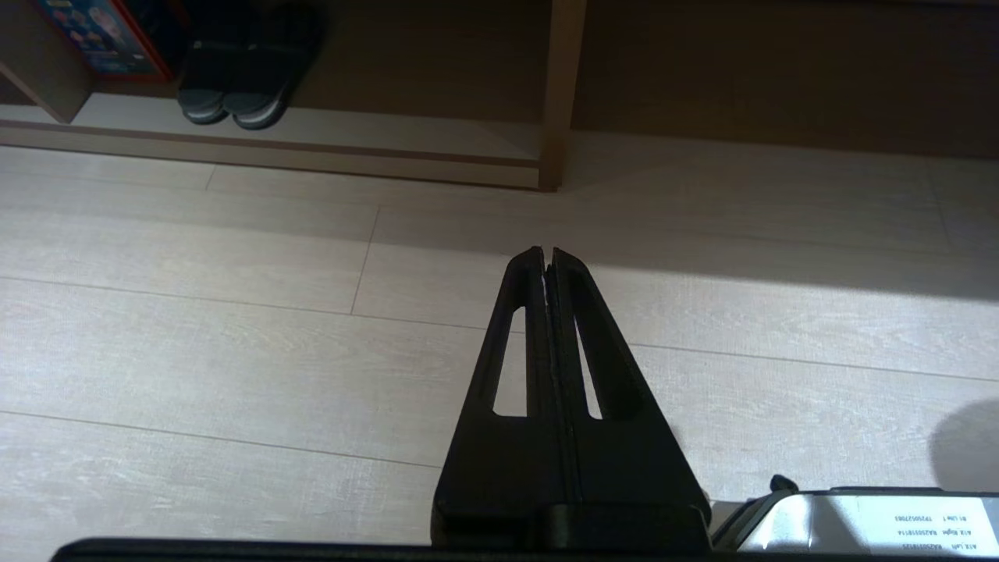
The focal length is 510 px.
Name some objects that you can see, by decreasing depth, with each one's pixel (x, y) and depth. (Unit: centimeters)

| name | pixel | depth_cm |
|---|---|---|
| wooden shelf | [899, 76] | 92.1 |
| black slide sandal | [223, 30] | 86.1 |
| black slide sandal | [271, 67] | 83.2 |
| wooden shelf | [439, 149] | 79.2 |
| red box | [128, 40] | 79.2 |
| wooden shelf | [38, 62] | 77.4 |

